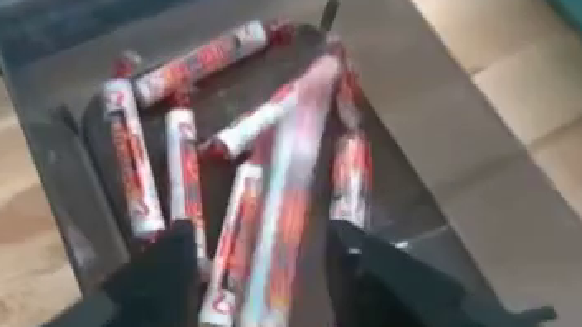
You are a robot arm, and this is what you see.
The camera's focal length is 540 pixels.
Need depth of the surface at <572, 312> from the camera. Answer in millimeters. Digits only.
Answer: 218
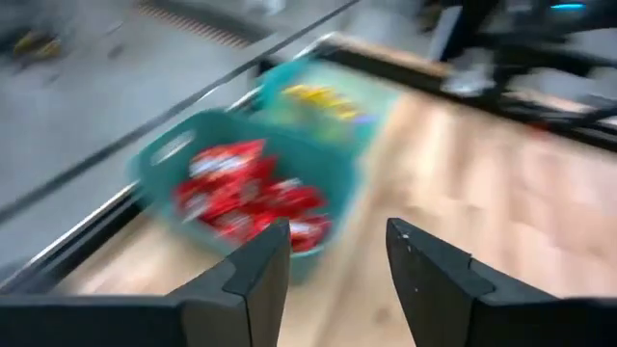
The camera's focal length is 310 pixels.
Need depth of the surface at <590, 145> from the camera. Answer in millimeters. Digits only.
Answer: 559
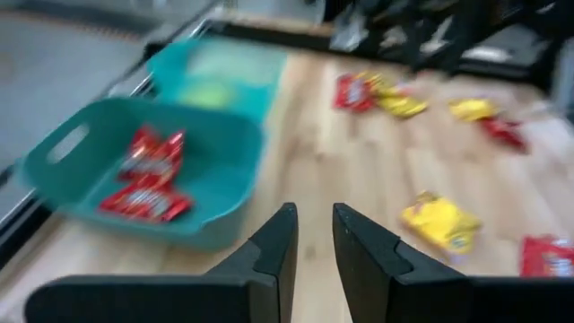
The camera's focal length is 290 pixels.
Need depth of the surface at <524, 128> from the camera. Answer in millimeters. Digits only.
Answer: 506
